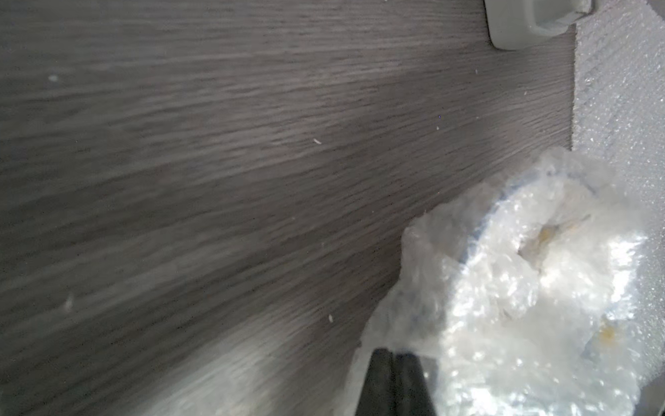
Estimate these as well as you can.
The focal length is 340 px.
Camera-to-pixel x=472, y=122 range? [centimetres] Answer in JSON. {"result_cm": 16.5}
How far from the camera would you say pixel x=3, y=38 is? [centimetres] Answer in JSON. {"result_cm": 8.0}
Depth estimate for pixel x=61, y=198, please. [centimetres] Answer in JSON. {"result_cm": 8.8}
Estimate the distance between the camera and pixel x=278, y=68. [centimetres] Answer in JSON. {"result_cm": 11.0}
How far is pixel x=50, y=105 from where the picture was taken? [centimetres] Answer in JSON. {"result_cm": 8.5}
